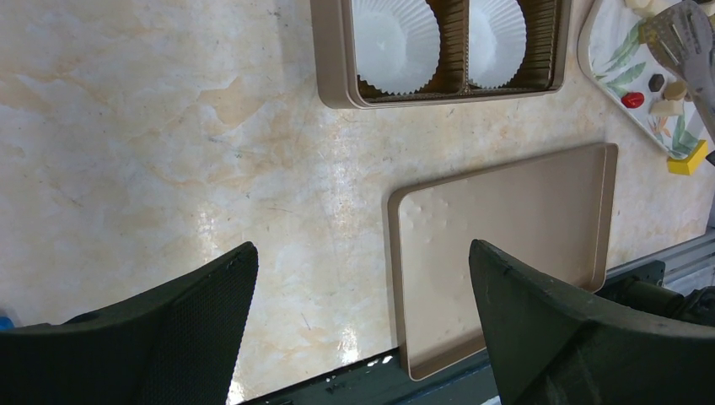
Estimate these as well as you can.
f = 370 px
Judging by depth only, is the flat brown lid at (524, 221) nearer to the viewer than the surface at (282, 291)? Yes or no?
no
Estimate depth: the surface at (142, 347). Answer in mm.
approx. 72 mm
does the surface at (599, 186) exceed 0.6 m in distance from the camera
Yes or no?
no
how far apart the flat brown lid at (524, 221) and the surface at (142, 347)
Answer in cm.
approx. 41.0 cm
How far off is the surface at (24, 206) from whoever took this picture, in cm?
approx. 21.1 cm
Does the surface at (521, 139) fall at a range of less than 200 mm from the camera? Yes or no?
no
